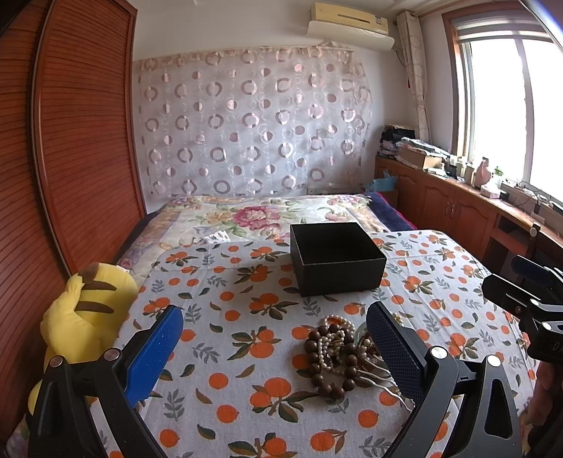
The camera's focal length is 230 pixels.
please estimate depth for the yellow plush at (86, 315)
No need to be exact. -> 0.3 m
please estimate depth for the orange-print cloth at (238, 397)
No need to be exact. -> 0.2 m
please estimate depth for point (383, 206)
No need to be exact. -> 1.4 m
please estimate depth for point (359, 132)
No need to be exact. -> 2.1 m
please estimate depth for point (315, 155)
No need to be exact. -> 2.2 m
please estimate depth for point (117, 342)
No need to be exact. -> 0.2 m
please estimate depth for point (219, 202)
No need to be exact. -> 1.4 m
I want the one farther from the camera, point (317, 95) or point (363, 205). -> Point (317, 95)
